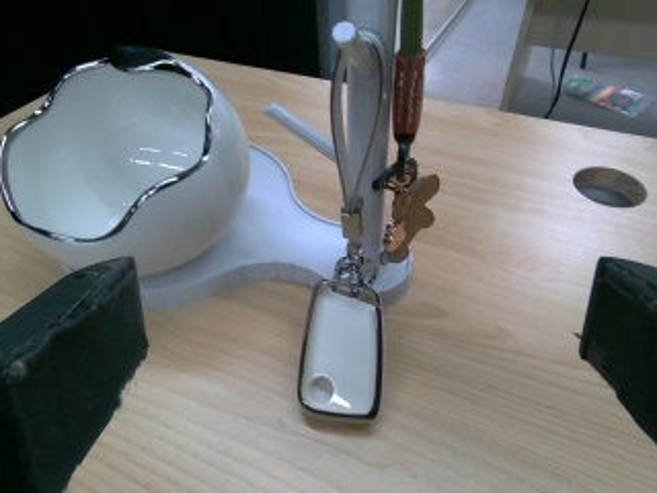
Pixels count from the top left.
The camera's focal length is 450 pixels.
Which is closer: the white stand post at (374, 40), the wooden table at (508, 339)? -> The white stand post.
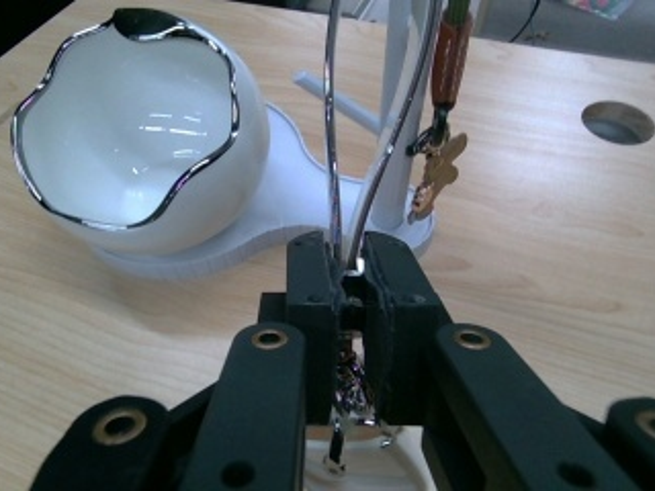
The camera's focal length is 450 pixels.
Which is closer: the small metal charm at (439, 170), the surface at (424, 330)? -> The surface at (424, 330).
